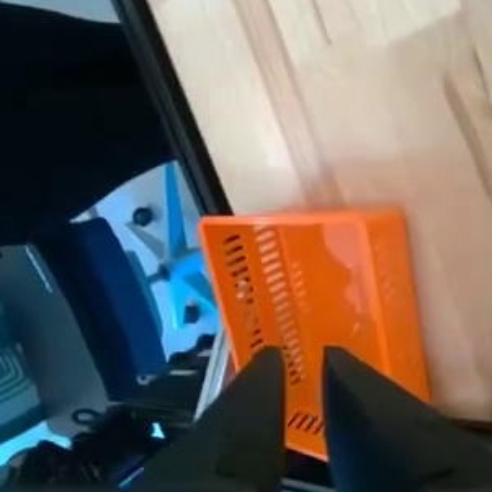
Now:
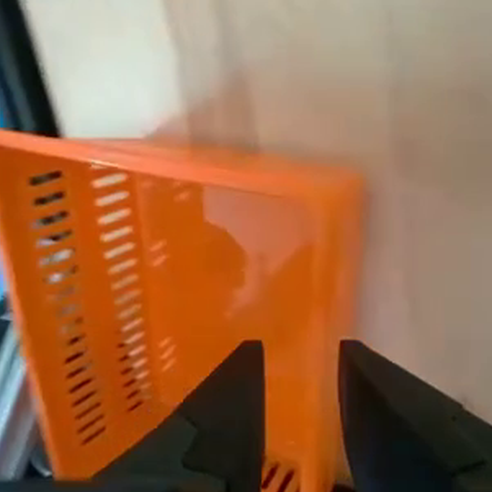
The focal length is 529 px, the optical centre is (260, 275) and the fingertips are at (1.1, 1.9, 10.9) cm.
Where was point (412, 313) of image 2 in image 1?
[450, 287]
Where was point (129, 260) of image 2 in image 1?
[281, 283]
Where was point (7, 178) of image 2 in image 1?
[213, 244]
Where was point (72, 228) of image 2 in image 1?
[248, 266]
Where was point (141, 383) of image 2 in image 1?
[297, 365]
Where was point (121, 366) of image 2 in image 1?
[284, 353]
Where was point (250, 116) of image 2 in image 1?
[338, 189]
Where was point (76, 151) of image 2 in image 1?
[245, 219]
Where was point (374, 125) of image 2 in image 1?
[401, 181]
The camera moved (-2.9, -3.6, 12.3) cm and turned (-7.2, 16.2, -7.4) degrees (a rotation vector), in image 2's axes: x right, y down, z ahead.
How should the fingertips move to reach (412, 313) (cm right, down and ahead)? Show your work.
Match in image 1: (450, 287)
Lens distortion: small
Without the rotation = (450, 287) rotated by (7.2, -16.2, 7.4) degrees = (295, 235)
Shift in x = 295 - 412 = -117 px
Pixels from centre = 295 - 260 = 35 px
Depth = (focal length * move right - pixels from centre * move ahead) / shift = (529 * (-2.9) - 35 * 12.3) / (-117) = (-1534.1 - 430.5) / (-117) = -1964.6 / (-117) = 16.8 cm
Right of the camera = (x - centre x) * depth / focal length = (412 - 260) * 16.8 / 529 = 4.8 cm
Down from the camera = (y - centre y) * depth / focal length = (313 - 275) * 16.8 / 529 = 1.2 cm
Offset = (right, down, depth) - fingertips = (4.8, 1.2, 16.8) - (1.1, 1.9, 10.9) = (3.7, -0.7, 5.9) cm
Between the fingers? no
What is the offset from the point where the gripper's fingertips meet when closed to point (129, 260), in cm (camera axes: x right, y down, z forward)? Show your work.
Match in image 1: (281, 283)
Lens distortion: small
Without the rotation = (281, 283) rotated by (7.2, -16.2, 7.4) degrees = (132, 208)
Shift in y = 208 - 260 = -52 px
Pixels from centre = 208 - 275 = -67 px
Depth = (focal length * move down - pixels from centre * move ahead) / shift = (529 * (-3.6) - (-67) * 12.3) / (-52) = (-1904.4 - (-824.1)) / (-52) = -1080.3 / (-52) = 20.8 cm
Right of the camera = (x - centre x) * depth / focal length = (129 - 260) * 20.8 / 529 = -5.2 cm
Down from the camera = (y - centre y) * depth / focal length = (260 - 275) * 20.8 / 529 = -0.6 cm
Offset = (right, down, depth) - fingertips = (-5.2, -0.6, 20.8) - (1.1, 1.9, 10.9) = (-6.3, -2.5, 9.9) cm
Between the fingers? no
